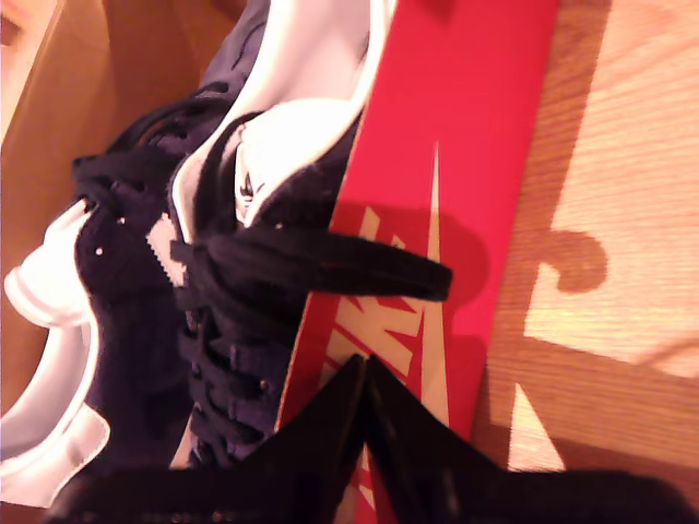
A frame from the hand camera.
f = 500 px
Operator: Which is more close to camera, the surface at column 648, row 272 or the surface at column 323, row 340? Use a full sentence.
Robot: Between the surface at column 648, row 272 and the surface at column 323, row 340, the one that comes first in depth is the surface at column 323, row 340.
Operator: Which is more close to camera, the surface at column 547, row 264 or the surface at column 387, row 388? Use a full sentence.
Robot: Between the surface at column 547, row 264 and the surface at column 387, row 388, the one that comes first in depth is the surface at column 387, row 388.
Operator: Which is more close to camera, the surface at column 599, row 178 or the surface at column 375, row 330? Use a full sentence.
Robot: Between the surface at column 599, row 178 and the surface at column 375, row 330, the one that comes first in depth is the surface at column 375, row 330.
